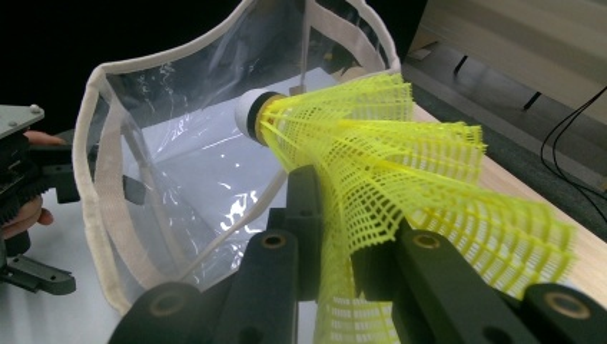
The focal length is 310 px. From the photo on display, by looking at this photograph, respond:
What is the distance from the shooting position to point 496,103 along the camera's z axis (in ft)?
5.54

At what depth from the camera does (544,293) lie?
60mm

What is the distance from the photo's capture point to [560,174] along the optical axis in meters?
1.35

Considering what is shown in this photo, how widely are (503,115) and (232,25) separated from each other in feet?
5.78

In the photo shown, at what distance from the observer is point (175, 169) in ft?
1.32

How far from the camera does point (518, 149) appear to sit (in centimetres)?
146.3

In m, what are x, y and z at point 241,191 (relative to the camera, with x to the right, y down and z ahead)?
(-0.075, 0.023, 0.383)

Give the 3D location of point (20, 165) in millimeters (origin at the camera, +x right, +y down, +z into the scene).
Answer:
(-230, -6, 252)

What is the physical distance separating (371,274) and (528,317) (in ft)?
0.11

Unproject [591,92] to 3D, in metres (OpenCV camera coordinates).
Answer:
(1.081, -0.298, 1.152)

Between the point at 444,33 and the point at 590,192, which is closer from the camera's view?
the point at 590,192

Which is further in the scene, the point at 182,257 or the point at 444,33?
the point at 444,33

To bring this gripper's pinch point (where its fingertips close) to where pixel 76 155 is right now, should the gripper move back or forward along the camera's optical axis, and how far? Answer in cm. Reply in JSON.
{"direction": "forward", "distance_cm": 9.2}

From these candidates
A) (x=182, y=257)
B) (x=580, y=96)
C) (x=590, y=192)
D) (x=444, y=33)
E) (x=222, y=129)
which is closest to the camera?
(x=182, y=257)

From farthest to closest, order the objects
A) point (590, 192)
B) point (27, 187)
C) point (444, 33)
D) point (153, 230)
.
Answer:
1. point (444, 33)
2. point (590, 192)
3. point (153, 230)
4. point (27, 187)

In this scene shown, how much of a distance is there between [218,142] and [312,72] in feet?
0.54

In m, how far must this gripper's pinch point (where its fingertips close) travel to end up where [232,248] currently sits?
0.24

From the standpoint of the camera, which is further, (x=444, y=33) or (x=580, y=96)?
(x=444, y=33)

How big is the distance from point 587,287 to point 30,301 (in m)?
0.57

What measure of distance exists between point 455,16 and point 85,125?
1639 millimetres

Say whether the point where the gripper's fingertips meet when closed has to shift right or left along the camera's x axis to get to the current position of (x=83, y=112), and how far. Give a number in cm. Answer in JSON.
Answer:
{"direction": "left", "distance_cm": 15.9}

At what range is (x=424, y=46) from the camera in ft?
6.77

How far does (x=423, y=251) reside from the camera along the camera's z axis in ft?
0.23

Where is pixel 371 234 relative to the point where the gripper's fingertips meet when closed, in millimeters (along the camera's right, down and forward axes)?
(9, 8, -32)

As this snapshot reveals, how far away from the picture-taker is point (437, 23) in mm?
1519

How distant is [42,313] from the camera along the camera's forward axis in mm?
291

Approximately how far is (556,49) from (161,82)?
57.36 inches
